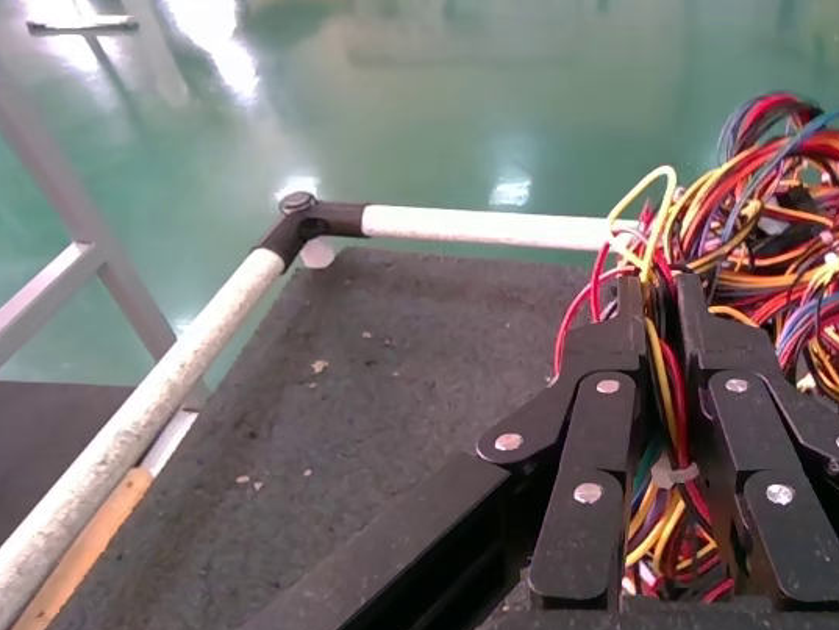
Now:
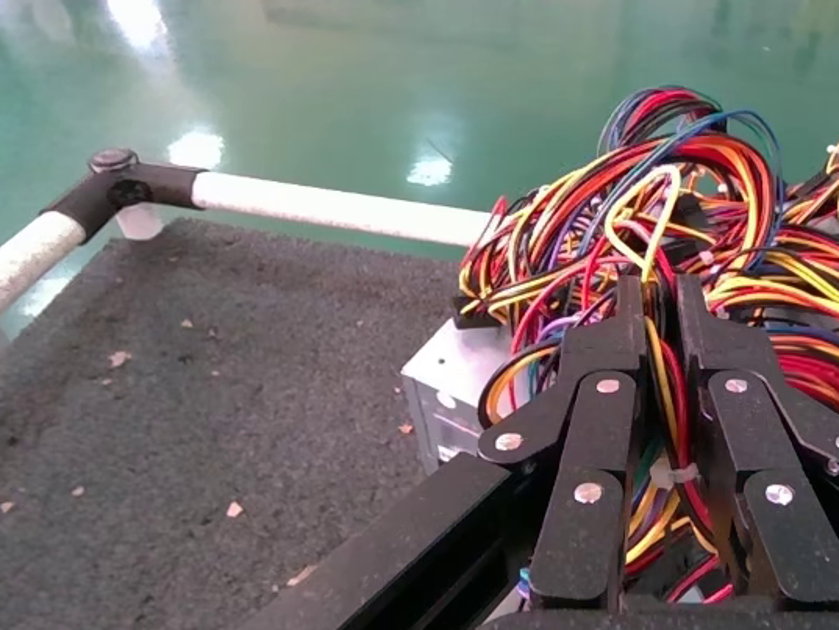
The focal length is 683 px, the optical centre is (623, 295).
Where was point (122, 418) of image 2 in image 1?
[329, 414]
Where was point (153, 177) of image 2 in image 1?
[330, 213]
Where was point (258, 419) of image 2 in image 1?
[438, 409]
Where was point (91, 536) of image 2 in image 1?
[323, 509]
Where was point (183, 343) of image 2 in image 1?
[366, 350]
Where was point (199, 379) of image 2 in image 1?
[383, 379]
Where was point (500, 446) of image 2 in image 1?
on the gripper
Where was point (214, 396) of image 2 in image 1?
[399, 392]
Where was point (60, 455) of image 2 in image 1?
[287, 446]
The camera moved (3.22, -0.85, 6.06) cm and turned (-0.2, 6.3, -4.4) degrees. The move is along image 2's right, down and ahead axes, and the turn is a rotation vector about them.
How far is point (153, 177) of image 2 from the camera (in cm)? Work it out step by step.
Same point in image 1: (330, 213)
Lens distortion: small
Without the rotation = (330, 213) rotated by (0.2, -6.3, 4.4) degrees = (244, 179)
Shift in x = 244 − 153 = 91 px
Pixels from centre = 244 − 623 = -379 px
Depth = (focal length × move right − pixels from centre × move ahead) ÷ shift = (683 × 3.22 − (-379) × 6.06) ÷ 91 = (2199.26 − (-2296.74)) ÷ 91 = 4496 ÷ 91 = 49.4 cm
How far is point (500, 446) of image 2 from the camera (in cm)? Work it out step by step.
Same point in image 1: it moves with the camera, so can't triangulate
Estimated depth ≈ 10.6 cm
